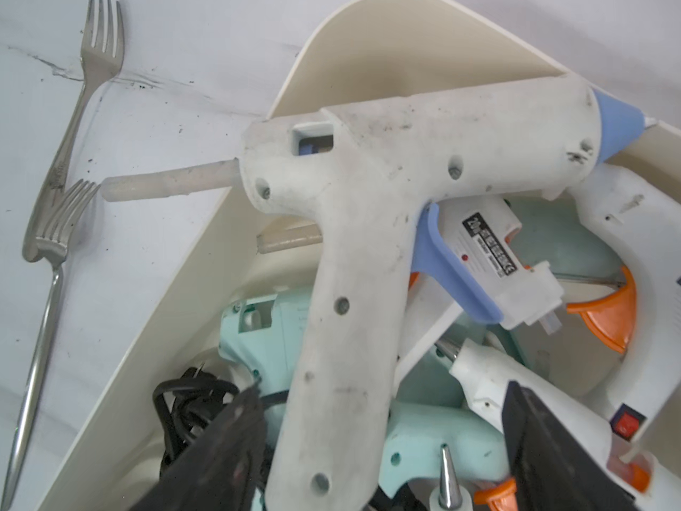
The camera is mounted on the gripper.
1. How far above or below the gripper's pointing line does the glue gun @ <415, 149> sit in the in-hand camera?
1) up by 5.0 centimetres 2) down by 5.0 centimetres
1) up by 5.0 centimetres
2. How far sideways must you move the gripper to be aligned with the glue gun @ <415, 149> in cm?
right by 0.8 centimetres
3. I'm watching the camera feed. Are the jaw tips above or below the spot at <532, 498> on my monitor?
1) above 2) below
1) above
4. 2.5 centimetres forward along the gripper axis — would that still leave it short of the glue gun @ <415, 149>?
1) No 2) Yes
2) Yes
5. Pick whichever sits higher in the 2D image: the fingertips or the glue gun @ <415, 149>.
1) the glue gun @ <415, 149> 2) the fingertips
1) the glue gun @ <415, 149>
